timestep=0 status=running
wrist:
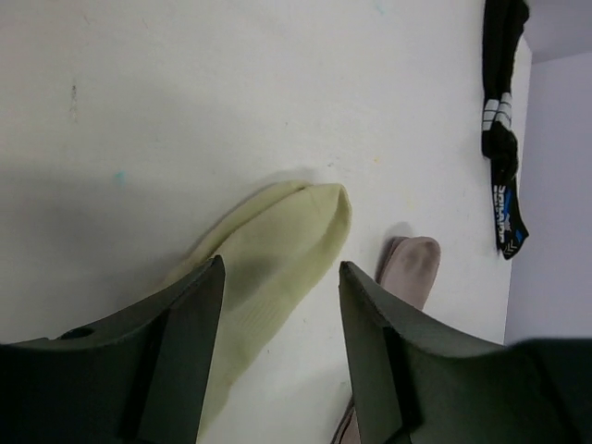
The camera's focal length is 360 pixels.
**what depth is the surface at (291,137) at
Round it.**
0.23 metres.

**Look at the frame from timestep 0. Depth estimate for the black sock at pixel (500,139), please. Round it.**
0.49 metres.

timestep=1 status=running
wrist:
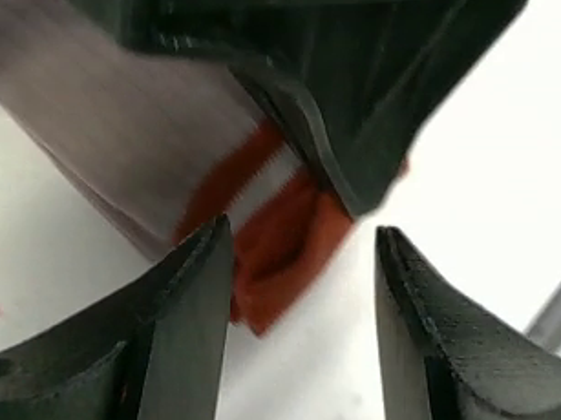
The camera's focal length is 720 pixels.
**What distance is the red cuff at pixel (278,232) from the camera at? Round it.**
0.19 metres.

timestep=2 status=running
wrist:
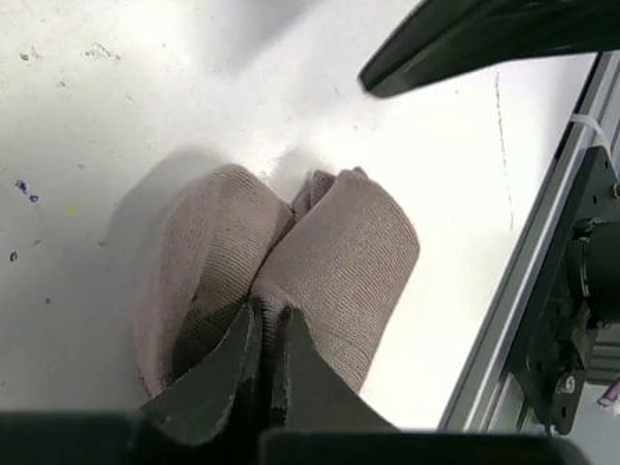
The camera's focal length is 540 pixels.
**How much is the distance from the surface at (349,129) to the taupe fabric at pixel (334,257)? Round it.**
0.08 metres.

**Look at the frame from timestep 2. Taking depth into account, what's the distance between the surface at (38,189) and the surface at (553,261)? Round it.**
0.28 metres.

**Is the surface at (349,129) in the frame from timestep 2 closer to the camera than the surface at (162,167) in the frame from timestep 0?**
No.

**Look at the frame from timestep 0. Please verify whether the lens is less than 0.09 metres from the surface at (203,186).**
No.

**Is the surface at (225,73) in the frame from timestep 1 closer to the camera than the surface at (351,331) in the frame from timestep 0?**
No.

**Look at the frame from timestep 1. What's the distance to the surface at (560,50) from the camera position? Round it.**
0.27 metres.

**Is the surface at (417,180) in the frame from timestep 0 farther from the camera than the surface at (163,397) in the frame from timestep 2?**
Yes.

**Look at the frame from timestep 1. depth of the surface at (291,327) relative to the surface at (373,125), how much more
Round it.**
0.05 metres.

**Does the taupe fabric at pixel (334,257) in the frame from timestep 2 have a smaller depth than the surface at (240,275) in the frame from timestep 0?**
Yes.

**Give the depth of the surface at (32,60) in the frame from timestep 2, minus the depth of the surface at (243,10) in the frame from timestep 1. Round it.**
0.02 metres.

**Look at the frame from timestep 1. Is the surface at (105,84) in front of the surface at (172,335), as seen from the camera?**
No.

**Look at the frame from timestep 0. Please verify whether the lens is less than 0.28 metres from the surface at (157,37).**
Yes.

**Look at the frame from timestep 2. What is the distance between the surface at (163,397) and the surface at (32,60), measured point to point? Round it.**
0.10 metres.

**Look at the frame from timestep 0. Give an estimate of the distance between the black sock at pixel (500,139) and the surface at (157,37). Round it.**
0.48 metres.

